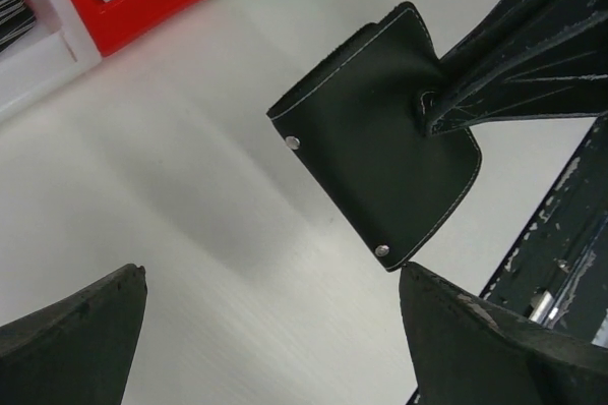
Input: Along the approach vector, what's the offset from the TCP to the holder at (366, 143)? Use mm.
Output: About 66 mm, forward only.
Input: Where's the holder at (366, 143) relative to the claw, left or right?
Output: Should be right.
